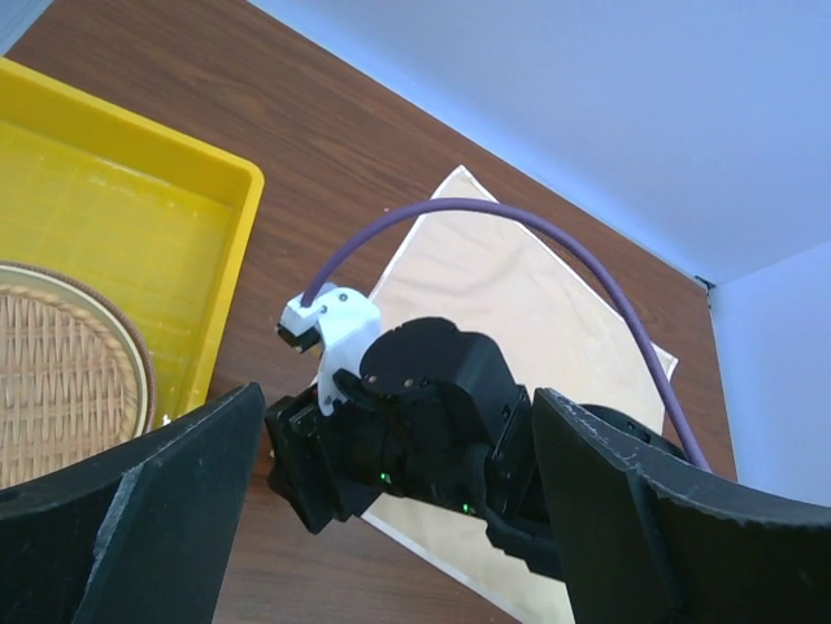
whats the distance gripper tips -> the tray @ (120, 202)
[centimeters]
About 42.8 cm straight-line.

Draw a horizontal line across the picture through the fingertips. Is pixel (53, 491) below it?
Yes.

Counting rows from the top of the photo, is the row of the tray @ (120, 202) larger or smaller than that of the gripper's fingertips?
The row number is smaller for the tray @ (120, 202).

